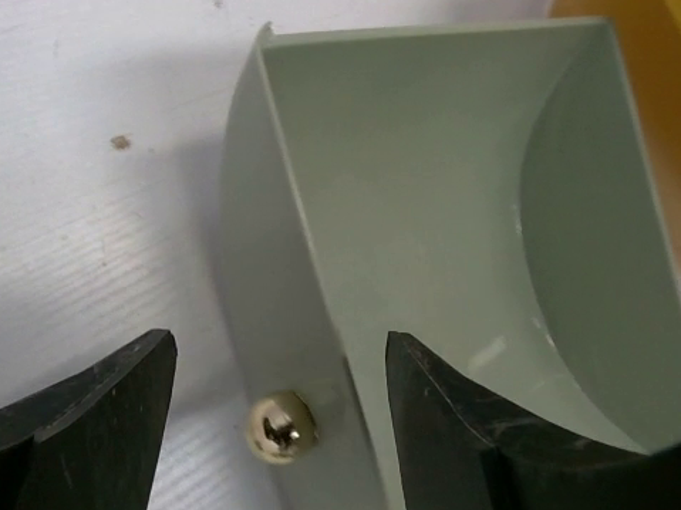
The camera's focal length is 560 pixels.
distance from the surface at (316, 141) to the surface at (430, 188) is roughly 7.6 cm
Comparing the surface at (356, 218) and the surface at (131, 310), the more distant object is the surface at (356, 218).
Going straight from the surface at (131, 310) to the surface at (570, 61) covers 20.8 cm.
Comparing the surface at (316, 141) with the surface at (47, 360), the nearer to the camera is the surface at (47, 360).
